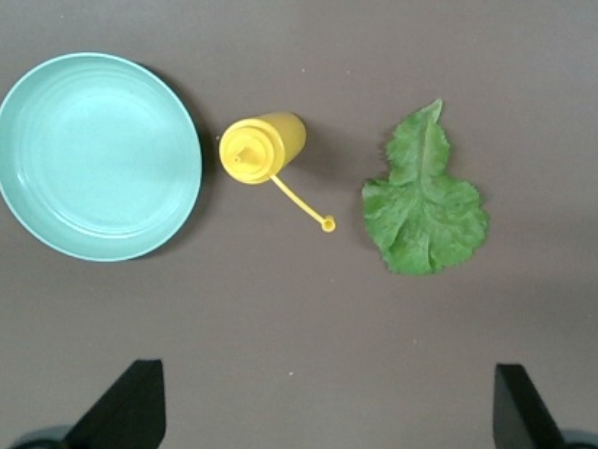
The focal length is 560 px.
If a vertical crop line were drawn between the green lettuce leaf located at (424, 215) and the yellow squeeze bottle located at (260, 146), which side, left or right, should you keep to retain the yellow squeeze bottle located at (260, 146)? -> left
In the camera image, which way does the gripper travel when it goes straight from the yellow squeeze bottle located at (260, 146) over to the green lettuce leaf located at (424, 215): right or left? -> right
